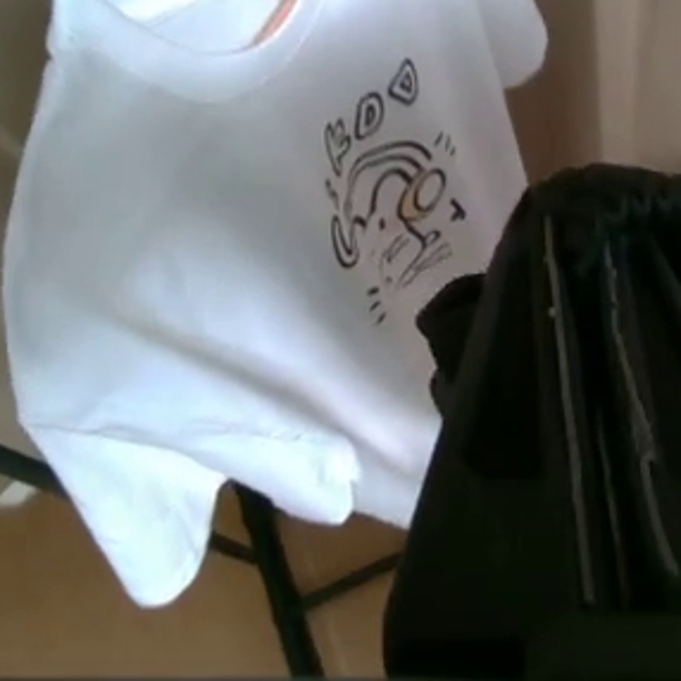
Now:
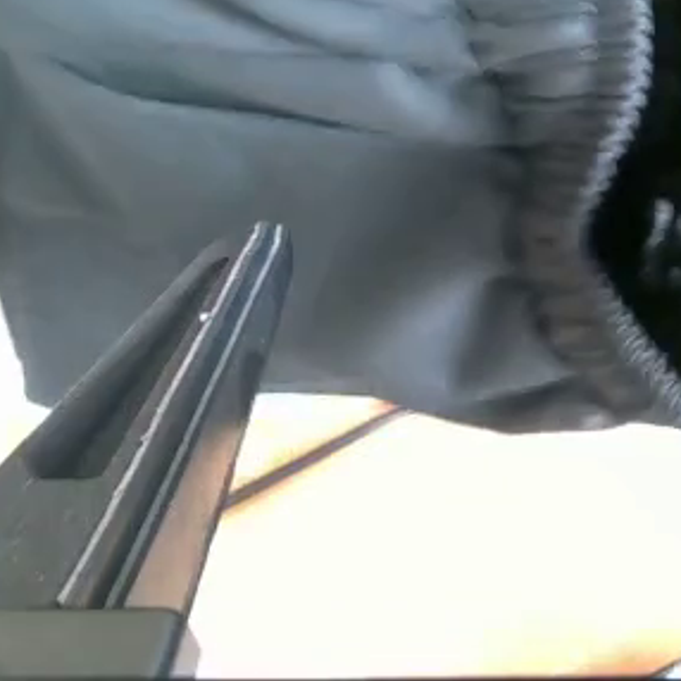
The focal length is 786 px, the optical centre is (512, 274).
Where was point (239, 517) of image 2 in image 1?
hidden
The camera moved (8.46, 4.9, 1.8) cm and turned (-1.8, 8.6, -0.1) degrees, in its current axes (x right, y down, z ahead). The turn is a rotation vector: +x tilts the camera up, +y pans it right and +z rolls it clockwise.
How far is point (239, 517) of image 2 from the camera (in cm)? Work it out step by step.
Same point in image 1: hidden, so can't triangulate
Depth ≈ 115.0 cm
